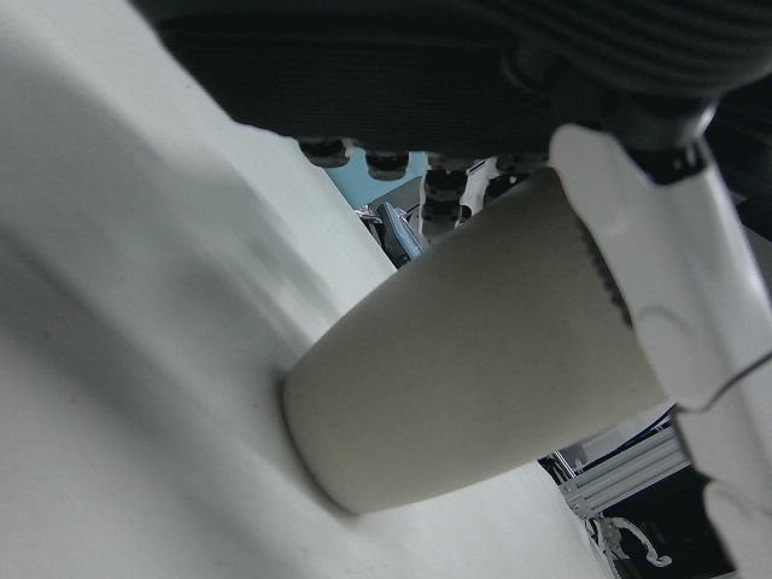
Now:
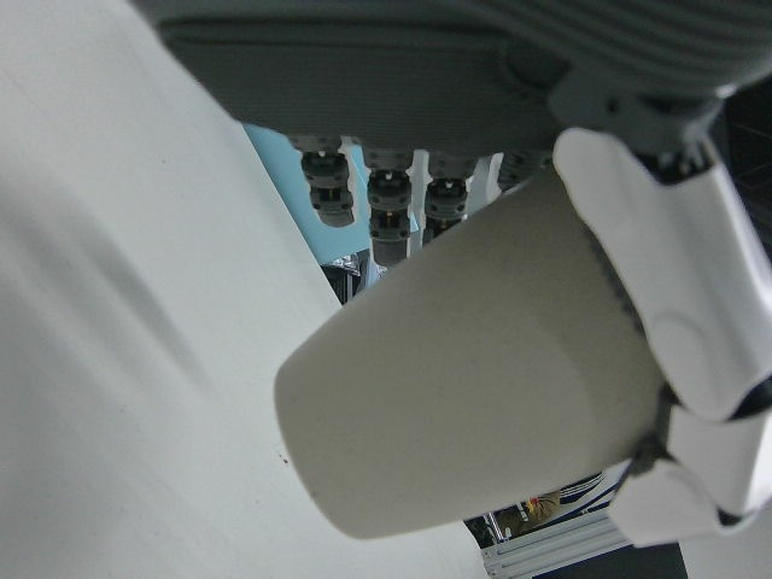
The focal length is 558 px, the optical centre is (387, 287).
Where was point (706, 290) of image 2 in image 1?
moved
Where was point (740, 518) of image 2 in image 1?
out of view
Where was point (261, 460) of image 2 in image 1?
hidden
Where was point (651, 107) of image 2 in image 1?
on the gripper
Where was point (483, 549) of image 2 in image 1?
[560, 485]
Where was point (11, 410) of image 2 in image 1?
[124, 430]
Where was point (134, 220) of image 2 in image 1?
[181, 151]
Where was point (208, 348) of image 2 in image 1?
[302, 308]
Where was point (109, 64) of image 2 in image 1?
out of view
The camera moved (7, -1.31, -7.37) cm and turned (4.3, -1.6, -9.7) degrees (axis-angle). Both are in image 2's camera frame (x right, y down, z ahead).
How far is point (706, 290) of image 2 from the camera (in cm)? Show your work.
Same point in image 1: it moved, so can't triangulate
Depth by eye ≈ 7.2 cm
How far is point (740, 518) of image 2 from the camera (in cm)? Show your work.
Same point in image 1: out of view, so can't triangulate
Depth by eye ≈ 8.8 cm
